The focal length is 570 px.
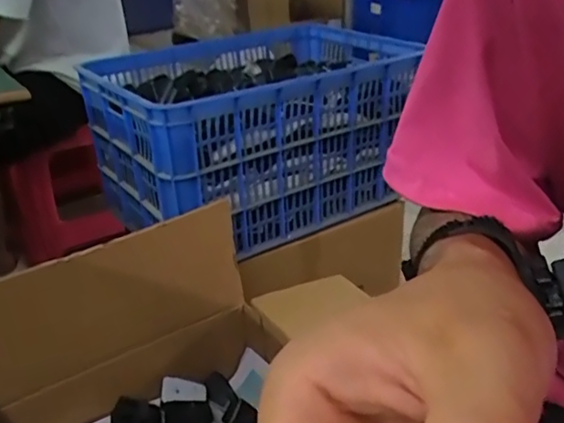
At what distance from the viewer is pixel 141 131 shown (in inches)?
35.61

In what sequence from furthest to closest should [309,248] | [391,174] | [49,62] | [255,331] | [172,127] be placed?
1. [49,62]
2. [309,248]
3. [255,331]
4. [172,127]
5. [391,174]

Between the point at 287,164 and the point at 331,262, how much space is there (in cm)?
23.9

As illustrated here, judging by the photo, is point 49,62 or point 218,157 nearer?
point 218,157

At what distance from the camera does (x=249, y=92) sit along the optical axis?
0.88m

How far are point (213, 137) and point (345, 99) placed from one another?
26.2 centimetres

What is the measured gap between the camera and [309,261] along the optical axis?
1077 mm

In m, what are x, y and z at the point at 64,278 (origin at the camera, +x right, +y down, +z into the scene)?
(-0.268, 0.083, 0.701)

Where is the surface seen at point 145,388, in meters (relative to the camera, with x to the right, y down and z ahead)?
(-0.201, 0.262, 0.839)

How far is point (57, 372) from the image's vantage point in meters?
0.75

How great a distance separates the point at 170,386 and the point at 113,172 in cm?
44.6

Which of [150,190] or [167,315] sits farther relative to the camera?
[150,190]

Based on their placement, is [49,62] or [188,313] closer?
[188,313]

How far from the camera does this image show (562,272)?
10.38 inches

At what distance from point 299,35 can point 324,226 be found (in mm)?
478

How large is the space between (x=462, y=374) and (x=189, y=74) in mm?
1094

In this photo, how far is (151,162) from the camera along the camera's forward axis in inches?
35.99

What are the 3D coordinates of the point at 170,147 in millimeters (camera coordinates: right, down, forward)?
(-163, -94, 830)

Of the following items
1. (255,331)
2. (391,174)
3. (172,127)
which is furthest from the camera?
(255,331)

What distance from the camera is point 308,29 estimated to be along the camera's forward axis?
1291mm

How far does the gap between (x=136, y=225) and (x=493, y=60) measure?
3.155ft

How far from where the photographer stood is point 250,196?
0.96 m

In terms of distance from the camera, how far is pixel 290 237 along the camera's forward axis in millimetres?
1038
